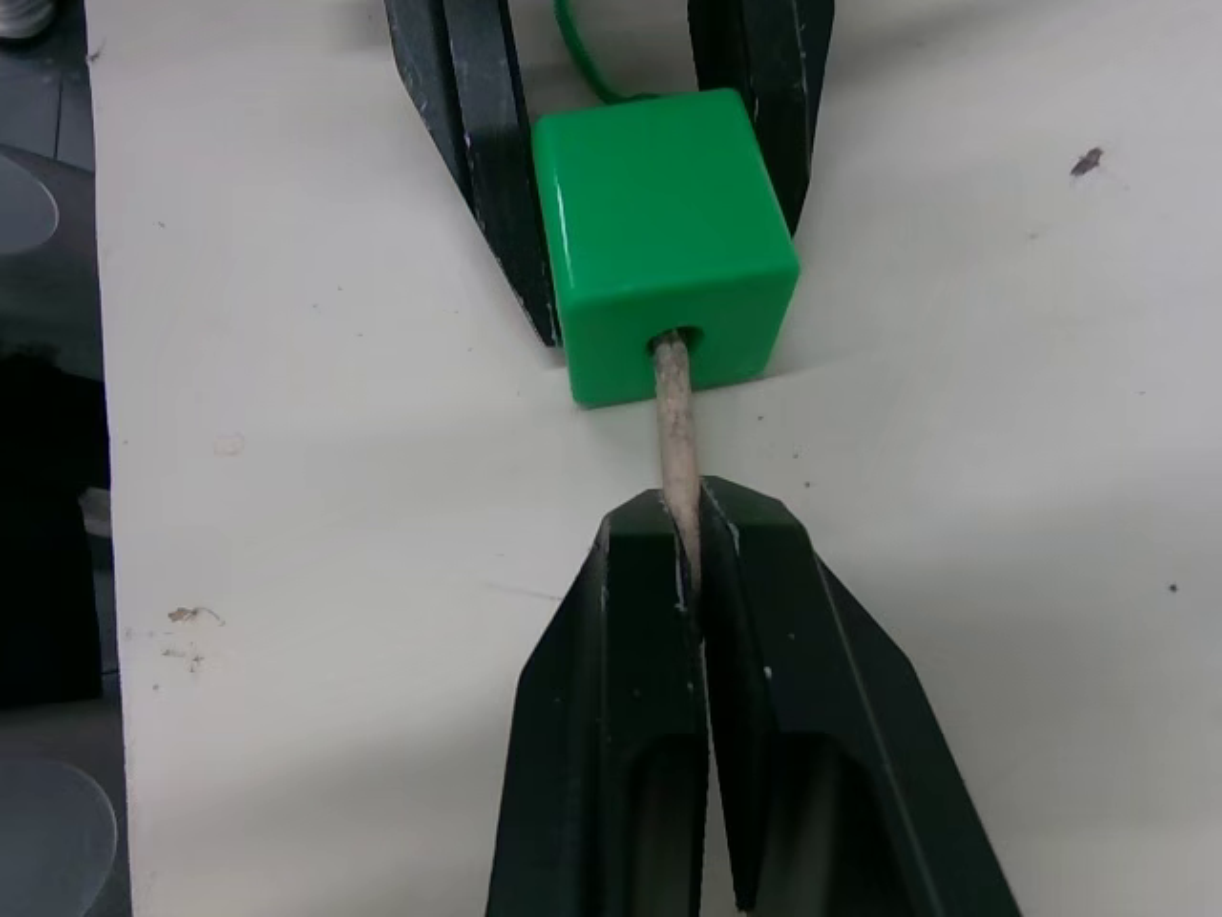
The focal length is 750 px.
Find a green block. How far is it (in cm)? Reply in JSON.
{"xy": [669, 237], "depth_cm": 9.0}
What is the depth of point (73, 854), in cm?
22.3
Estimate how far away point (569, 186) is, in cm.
9.2
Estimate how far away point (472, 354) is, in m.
0.114
